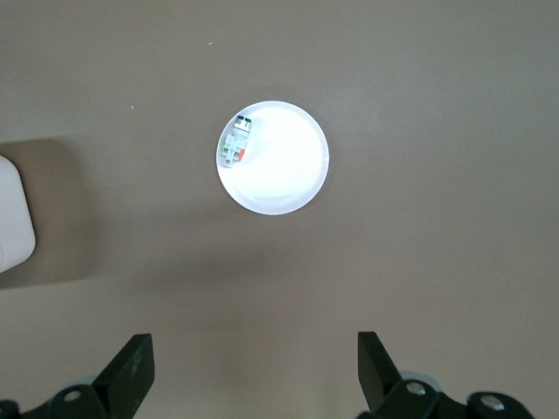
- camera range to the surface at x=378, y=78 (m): 0.562
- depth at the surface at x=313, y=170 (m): 0.584
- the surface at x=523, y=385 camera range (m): 0.632
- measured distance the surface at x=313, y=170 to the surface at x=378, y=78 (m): 0.180
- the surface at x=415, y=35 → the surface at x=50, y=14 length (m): 0.593
